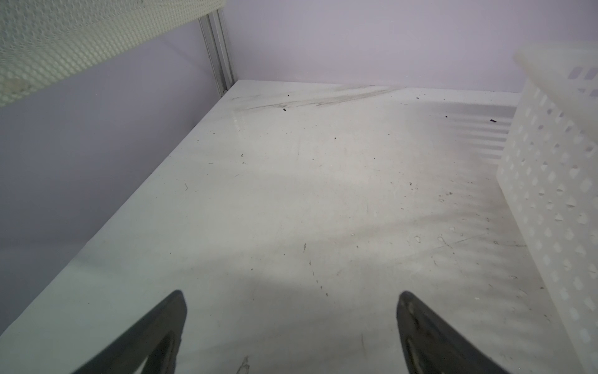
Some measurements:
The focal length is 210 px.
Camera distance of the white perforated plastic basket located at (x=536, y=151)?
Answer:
Maybe 152 mm.
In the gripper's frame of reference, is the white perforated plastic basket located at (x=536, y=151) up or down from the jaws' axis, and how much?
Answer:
Just 39 mm up.
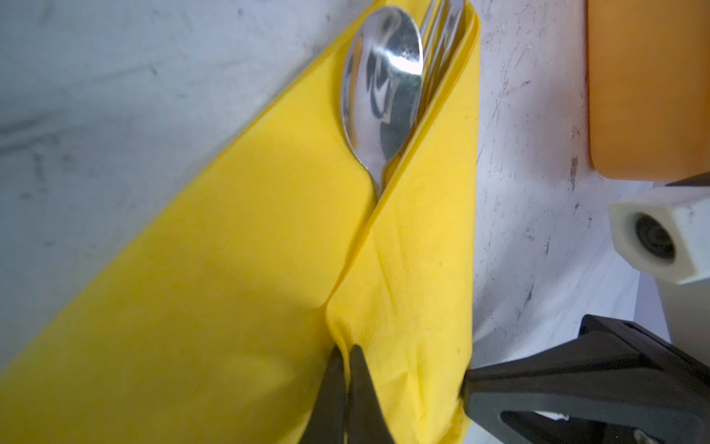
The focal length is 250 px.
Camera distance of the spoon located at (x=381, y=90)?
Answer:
Maybe 81 mm.
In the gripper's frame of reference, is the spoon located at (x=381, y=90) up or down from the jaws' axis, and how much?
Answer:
Just 86 mm up.
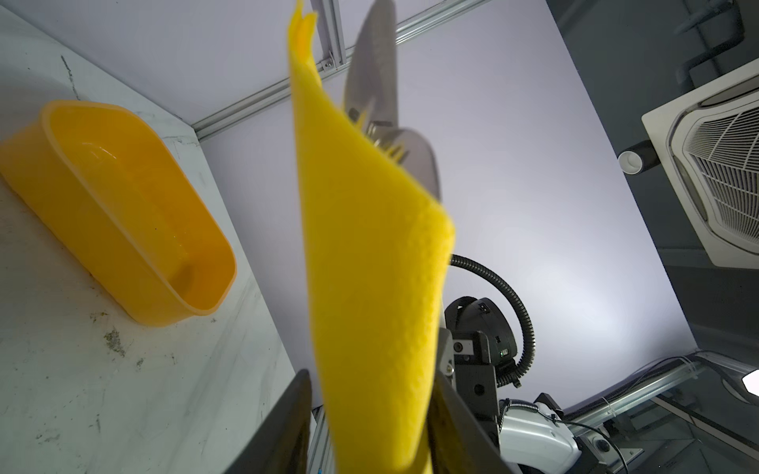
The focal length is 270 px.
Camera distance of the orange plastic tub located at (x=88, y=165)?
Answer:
Maybe 318 mm.
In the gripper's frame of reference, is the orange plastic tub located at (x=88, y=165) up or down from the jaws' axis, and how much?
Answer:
Just 13 mm up.
